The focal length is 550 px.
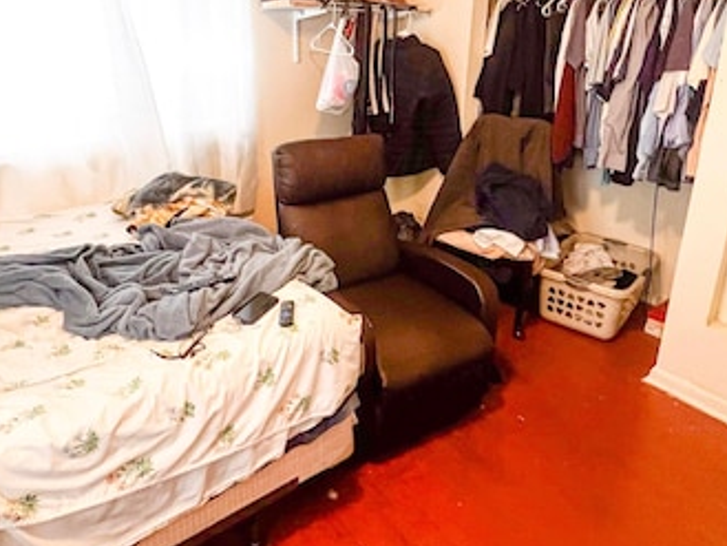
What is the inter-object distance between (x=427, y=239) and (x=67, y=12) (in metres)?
1.89

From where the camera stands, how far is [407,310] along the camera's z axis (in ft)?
7.07

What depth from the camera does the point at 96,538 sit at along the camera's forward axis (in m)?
1.30

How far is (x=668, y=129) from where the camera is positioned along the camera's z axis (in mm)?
2280

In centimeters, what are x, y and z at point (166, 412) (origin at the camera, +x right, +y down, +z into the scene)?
(-46, 31, 132)

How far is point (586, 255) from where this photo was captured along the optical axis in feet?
9.62

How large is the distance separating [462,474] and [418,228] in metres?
1.46

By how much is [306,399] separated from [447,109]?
6.27ft

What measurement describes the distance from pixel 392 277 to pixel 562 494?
38.3 inches

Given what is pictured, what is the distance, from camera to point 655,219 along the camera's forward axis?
2.92 m

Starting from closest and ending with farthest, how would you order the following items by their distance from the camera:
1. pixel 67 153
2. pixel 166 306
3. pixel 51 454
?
pixel 51 454 < pixel 166 306 < pixel 67 153

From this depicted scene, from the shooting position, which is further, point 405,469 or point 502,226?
point 502,226

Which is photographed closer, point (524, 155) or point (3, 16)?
point (3, 16)

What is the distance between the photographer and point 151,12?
2.16 metres

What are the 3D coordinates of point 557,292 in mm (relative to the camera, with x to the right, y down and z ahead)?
(974, 68, 2883)

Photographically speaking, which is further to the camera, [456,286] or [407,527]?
[456,286]

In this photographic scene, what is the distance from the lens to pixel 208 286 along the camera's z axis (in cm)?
167

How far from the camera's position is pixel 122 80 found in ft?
7.02

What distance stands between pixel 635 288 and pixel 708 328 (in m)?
0.49

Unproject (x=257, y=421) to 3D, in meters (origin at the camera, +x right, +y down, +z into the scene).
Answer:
(-0.28, 0.36, 1.49)

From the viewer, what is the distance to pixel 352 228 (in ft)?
7.69

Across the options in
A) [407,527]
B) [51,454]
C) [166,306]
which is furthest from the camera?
[407,527]

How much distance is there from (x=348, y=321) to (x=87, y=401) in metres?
0.72
